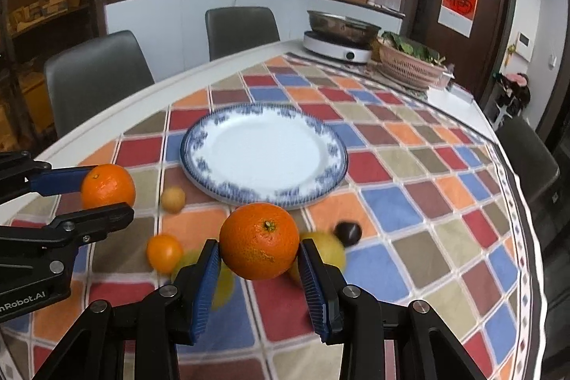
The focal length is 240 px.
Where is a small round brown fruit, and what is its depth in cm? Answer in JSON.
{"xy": [173, 196], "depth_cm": 22.9}
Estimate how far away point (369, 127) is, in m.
0.391
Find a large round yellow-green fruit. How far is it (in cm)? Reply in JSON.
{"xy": [330, 249], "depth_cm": 17.2}
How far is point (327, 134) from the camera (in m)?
0.339
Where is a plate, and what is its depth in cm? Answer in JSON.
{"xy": [243, 153], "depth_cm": 31.1}
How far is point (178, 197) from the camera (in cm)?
23.0
